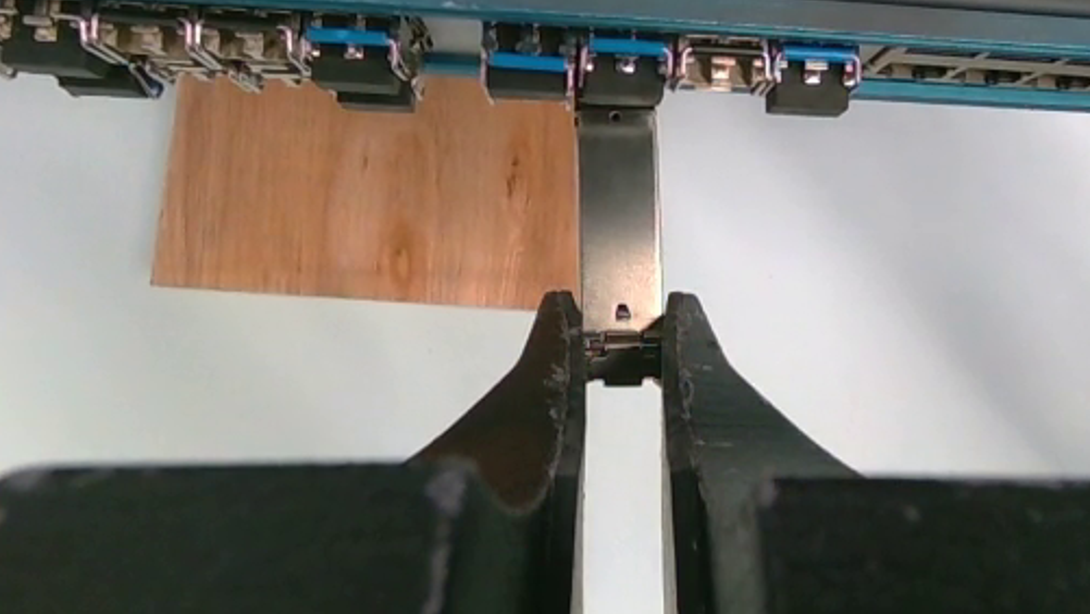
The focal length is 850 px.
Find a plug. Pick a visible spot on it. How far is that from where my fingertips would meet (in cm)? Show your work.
Where the fingertips would meet: pixel (629, 308), depth ≈ 14.9 cm
Plug: pixel (616, 201), depth ≈ 13.6 cm
Ahead = object depth - fingertip depth = 13.6 - 14.9 = -1.3 cm
Right of the fingertips ≈ -0.2 cm
Down from the fingertips ≈ -1.9 cm
Straight-line distance = √(ahead² + right² + down²) = √((-1.3)² + (-0.2)² + (-1.9)²) = 2.3 cm
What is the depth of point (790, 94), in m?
0.129
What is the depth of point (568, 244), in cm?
41.0
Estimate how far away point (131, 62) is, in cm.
13.1
